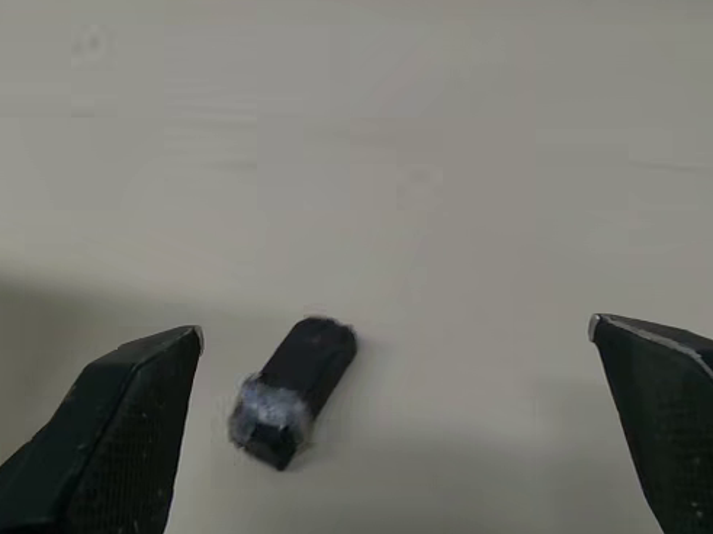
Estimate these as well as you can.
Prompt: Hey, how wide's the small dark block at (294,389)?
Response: 19 mm

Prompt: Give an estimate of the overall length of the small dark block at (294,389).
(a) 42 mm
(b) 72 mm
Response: (a) 42 mm

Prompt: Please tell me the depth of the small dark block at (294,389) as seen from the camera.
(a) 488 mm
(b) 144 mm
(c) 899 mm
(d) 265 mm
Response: (b) 144 mm

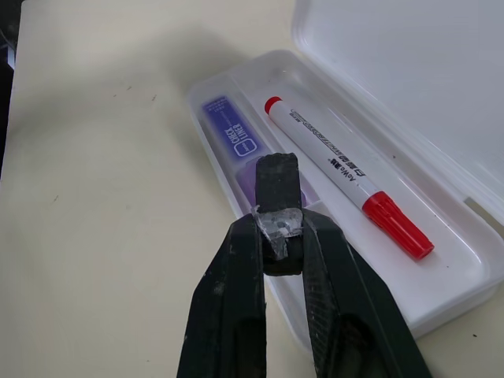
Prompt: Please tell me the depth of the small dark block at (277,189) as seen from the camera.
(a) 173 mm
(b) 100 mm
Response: (b) 100 mm

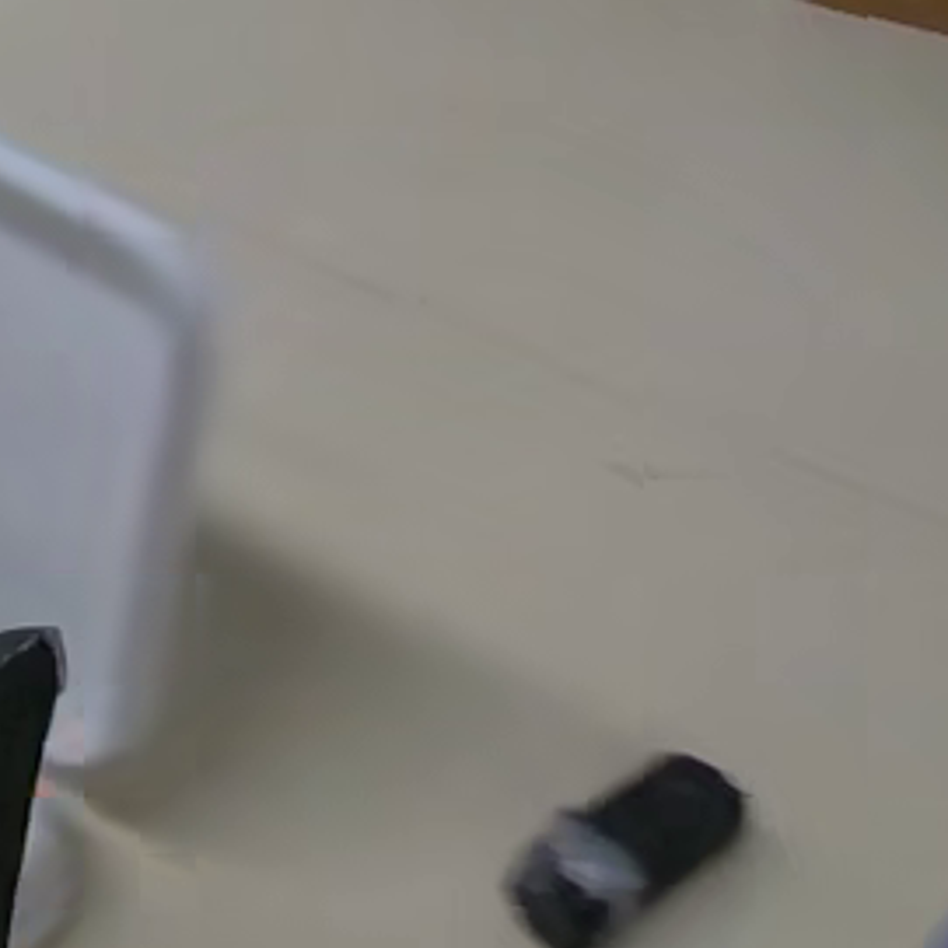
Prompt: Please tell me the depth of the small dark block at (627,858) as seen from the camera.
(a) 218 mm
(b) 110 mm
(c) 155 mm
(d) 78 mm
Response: (a) 218 mm

